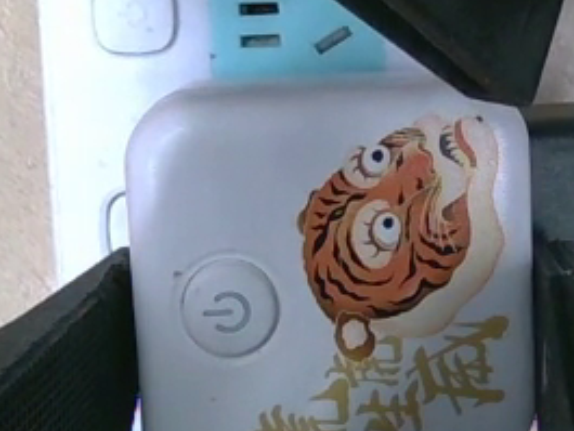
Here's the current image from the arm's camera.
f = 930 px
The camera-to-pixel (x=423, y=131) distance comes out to 125 millimeters.
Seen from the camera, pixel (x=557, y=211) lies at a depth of 149 millimeters.
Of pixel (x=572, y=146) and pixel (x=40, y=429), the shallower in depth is pixel (x=40, y=429).
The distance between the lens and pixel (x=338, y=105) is 125 millimeters.
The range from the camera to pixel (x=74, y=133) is 186 millimeters.
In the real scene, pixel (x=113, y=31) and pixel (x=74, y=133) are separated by 21 millimeters, point to point.
